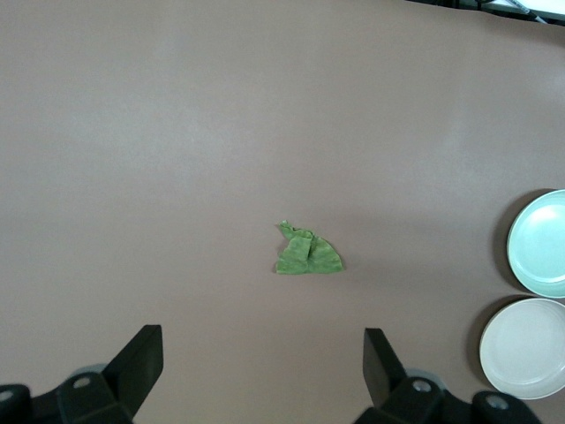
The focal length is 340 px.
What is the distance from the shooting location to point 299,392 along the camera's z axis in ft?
2.13

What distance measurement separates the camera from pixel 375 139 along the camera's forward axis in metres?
0.60

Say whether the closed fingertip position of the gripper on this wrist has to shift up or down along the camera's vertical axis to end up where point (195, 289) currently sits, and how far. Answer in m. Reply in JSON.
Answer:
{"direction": "down", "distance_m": 0.072}

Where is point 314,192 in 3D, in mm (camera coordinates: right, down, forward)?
(52, -42, 610)

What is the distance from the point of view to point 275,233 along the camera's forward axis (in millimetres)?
617

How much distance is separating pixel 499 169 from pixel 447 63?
8.31 inches

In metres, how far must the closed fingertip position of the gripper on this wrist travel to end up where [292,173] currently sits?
0.46

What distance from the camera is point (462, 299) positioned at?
25.09 inches

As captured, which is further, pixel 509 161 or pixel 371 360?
pixel 509 161

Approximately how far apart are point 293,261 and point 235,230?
11.8 centimetres

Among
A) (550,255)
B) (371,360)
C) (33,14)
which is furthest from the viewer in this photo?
(550,255)

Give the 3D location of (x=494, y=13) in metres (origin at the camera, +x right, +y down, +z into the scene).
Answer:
(0.363, -0.350, 0.588)

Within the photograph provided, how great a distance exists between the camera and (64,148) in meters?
0.59

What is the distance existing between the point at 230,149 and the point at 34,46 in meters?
0.37

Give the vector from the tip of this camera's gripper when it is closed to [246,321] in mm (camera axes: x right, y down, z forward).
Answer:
(-61, 132, 468)

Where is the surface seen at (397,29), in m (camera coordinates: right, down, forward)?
(0.194, -0.321, 0.585)

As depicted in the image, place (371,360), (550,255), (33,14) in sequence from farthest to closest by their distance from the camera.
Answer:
(550,255) → (33,14) → (371,360)

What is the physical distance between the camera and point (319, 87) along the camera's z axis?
59.2cm

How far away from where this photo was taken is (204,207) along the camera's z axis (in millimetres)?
608

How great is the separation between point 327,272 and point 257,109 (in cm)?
31.4

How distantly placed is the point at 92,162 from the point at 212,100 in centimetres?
23.7

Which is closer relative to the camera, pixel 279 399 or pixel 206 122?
pixel 206 122

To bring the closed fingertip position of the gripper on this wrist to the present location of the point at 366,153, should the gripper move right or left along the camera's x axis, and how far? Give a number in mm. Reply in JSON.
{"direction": "right", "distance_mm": 155}

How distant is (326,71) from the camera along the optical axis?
58.9 cm

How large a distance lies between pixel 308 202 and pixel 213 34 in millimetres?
331

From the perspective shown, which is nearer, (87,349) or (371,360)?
(371,360)

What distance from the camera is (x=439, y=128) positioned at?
604 millimetres
